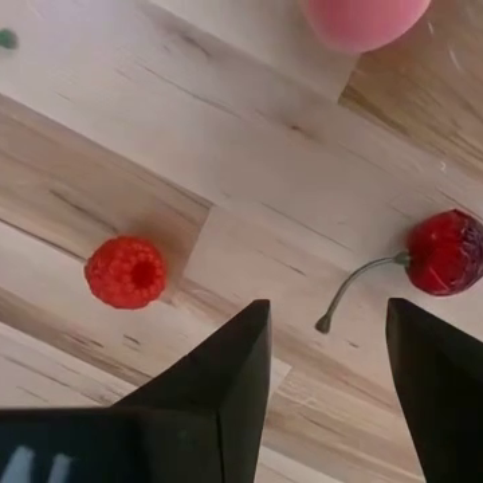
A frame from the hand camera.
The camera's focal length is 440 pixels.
direct distance the raspberry near (126, 273)–the dark red cherry near (446, 252)	0.09 m
